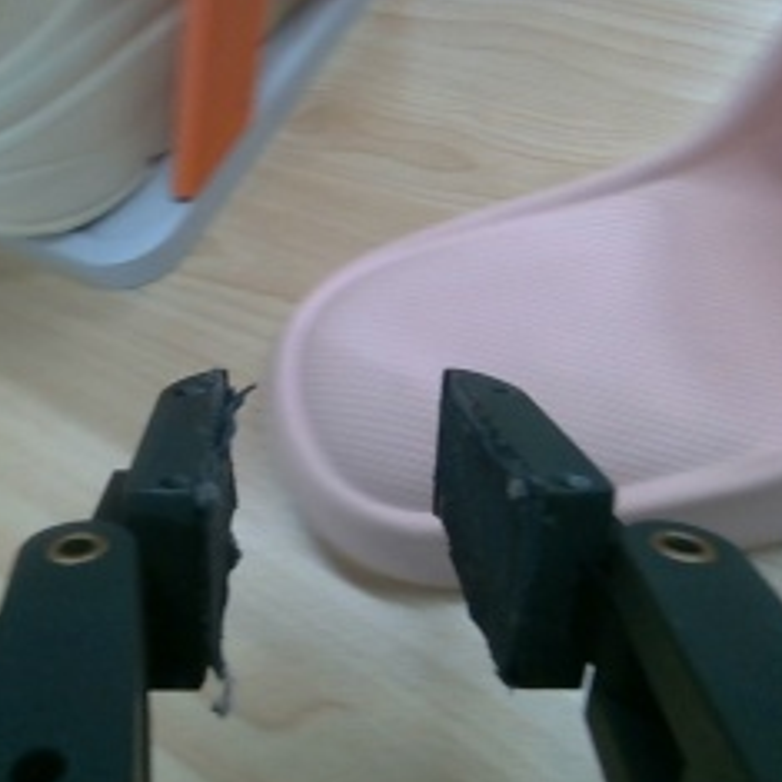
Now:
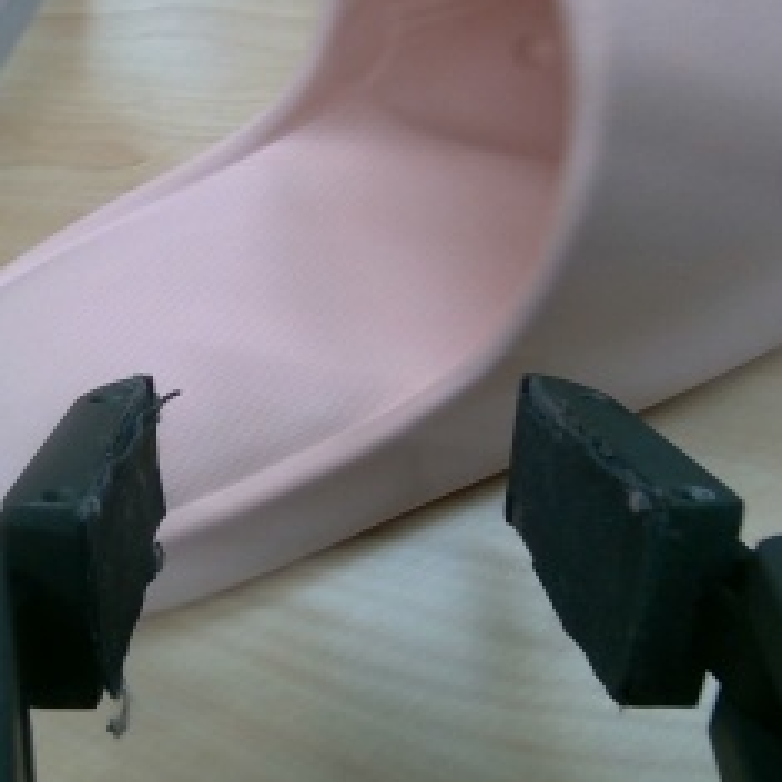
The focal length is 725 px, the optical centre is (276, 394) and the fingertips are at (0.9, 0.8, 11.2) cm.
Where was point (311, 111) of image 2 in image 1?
[702, 158]
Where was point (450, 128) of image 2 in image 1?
out of view
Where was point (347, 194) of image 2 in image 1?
[734, 241]
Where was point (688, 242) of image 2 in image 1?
out of view
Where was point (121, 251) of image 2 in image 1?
[505, 255]
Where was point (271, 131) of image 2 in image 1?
[659, 170]
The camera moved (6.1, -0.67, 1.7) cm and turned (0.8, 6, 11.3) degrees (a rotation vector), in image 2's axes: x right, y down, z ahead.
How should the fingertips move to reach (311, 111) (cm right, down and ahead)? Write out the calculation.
Same point in image 1: (702, 158)
Lens distortion: small
With the camera's turn undone = (702, 158) rotated by (-0.8, -6, -11.3) degrees = (555, 113)
Parallax in x = 555 - 311 = 244 px
Pixels from centre = 555 - 276 = 279 px
Depth = (focal length * move right - pixels from centre * move ahead) / parallax = (725 * 6.1 - 279 * 1.7) / 244 = (4422.5 - 474.3) / 244 = 3948.2 / 244 = 16.2 cm
Right of the camera = (x - centre x) * depth / focal length = (311 - 276) * 16.2 / 725 = 0.8 cm
Down from the camera = (y - centre y) * depth / focal length = (111 - 394) * 16.2 / 725 = -6.3 cm
Offset = (right, down, depth) - fingertips = (0.8, -6.3, 16.2) - (0.9, 0.8, 11.2) = (-0.1, -7.1, 5.0) cm
Would closing now pinch that exact spot? no
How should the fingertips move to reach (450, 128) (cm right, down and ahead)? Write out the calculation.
Same point in image 1: out of view, so can't triangulate
Depth by eye: about 16.5 cm
Right of the camera = (x - centre x) * depth / focal length = (450 - 276) * 16.5 / 725 = 4.0 cm
Down from the camera = (y - centre y) * depth / focal length = (128 - 394) * 16.5 / 725 = -6.1 cm
Offset = (right, down, depth) - fingertips = (4.0, -6.1, 16.5) - (0.9, 0.8, 11.2) = (3.1, -6.9, 5.3) cm
Would closing now pinch that exact spot? no
